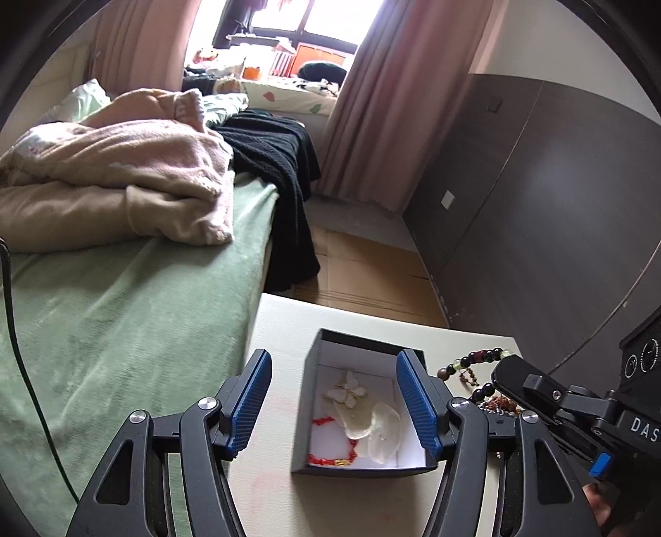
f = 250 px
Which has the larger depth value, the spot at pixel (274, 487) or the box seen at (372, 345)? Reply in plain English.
That would be the box seen at (372, 345).
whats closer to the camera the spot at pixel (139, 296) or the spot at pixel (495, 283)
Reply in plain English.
Pretty sure it's the spot at pixel (139, 296).
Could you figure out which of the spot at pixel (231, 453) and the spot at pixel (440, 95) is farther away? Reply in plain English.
The spot at pixel (440, 95), I'd say.
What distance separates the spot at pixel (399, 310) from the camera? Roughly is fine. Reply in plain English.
Around 103 cm.
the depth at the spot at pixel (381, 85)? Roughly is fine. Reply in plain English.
I'd say 104 cm.
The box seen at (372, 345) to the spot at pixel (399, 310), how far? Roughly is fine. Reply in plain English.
It's about 85 cm.
